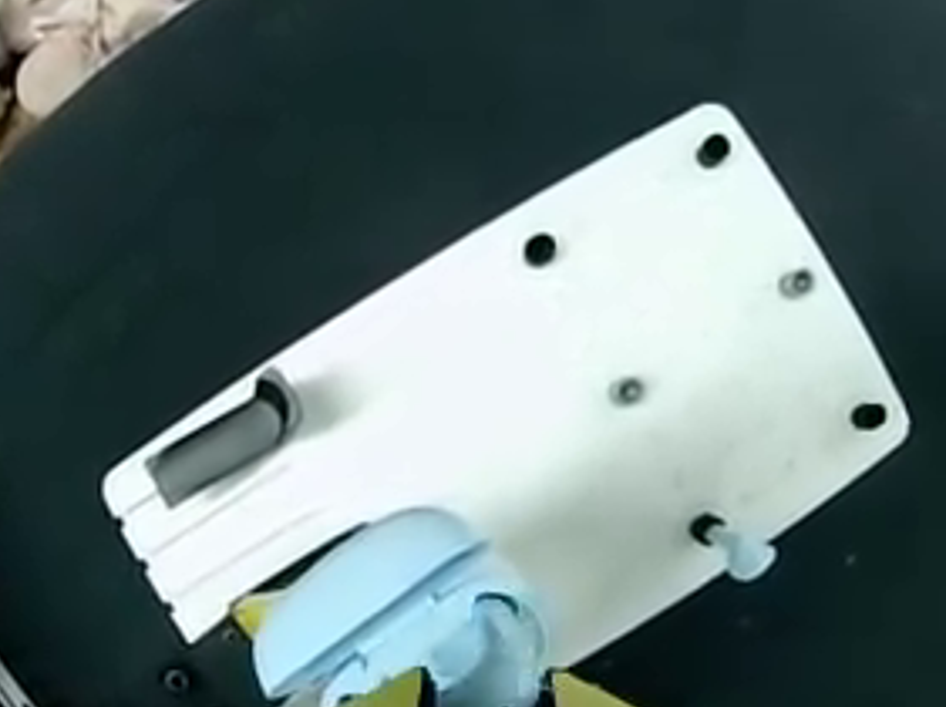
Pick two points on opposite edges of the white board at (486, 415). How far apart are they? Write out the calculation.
True size ~ 15.8 cm
Opposite edges: (403, 278), (620, 635)
Size in pixels = sqrt((620 - 403)**2 + (635 - 278)**2) = 418 px
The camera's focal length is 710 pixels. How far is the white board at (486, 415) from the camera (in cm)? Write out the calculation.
Depth = focal length * true size / size in pixels = 710 * 15.8 / 418 = 26.8 cm
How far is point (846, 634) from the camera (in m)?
0.267
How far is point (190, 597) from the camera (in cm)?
26.2
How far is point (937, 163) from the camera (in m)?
0.264
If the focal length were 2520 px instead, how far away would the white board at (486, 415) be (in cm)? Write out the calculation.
Depth = focal length * true size / size in pixels = 2520 * 15.8 / 418 = 95.3 cm
